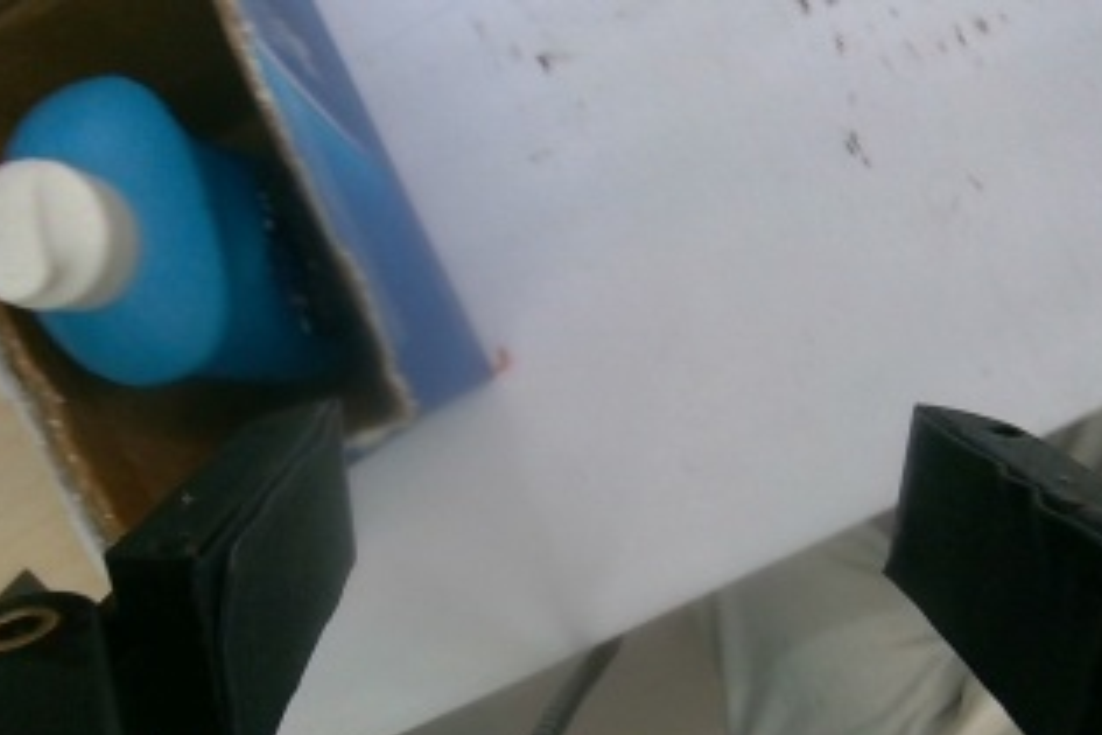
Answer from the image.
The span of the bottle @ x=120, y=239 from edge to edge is 10.4 centimetres.
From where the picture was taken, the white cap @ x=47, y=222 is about 15.9 centimetres away.
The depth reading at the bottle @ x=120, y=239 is 17.1 centimetres.
